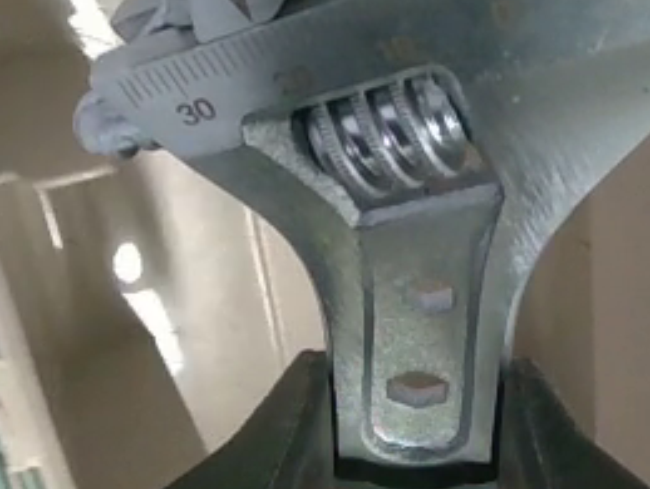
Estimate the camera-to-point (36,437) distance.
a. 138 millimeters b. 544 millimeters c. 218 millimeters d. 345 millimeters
c. 218 millimeters

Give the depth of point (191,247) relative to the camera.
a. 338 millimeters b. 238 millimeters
a. 338 millimeters

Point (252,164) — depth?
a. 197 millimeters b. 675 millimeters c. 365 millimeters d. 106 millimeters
d. 106 millimeters

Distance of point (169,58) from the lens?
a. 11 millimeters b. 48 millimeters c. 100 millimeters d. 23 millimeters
c. 100 millimeters

